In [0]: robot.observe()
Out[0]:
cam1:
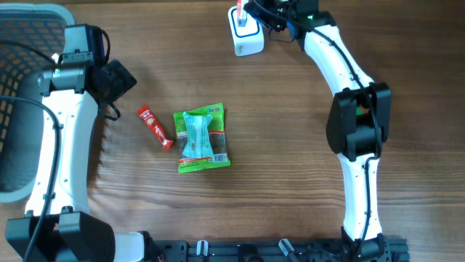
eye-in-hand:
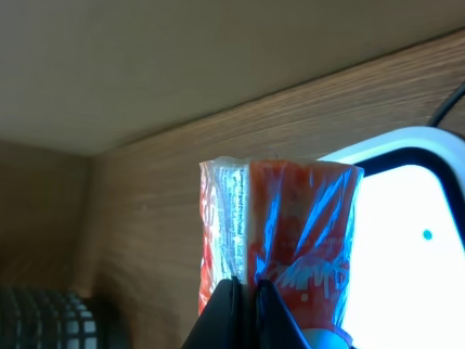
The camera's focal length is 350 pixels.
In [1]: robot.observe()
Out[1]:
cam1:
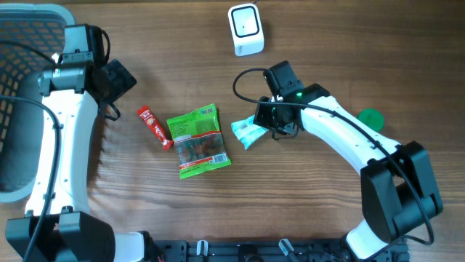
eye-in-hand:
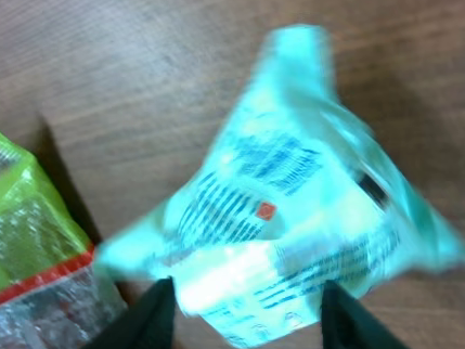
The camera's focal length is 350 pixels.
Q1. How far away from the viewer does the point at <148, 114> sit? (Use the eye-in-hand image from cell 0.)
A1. ~45.0 centimetres.

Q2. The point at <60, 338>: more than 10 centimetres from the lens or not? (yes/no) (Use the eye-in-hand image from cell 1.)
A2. Yes.

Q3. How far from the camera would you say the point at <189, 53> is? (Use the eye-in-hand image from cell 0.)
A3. ~27.1 centimetres.

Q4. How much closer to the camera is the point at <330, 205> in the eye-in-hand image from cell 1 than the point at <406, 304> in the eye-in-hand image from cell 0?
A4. 4.3 centimetres.

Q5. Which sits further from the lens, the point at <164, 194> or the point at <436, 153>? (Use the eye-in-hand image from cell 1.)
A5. The point at <164, 194>.

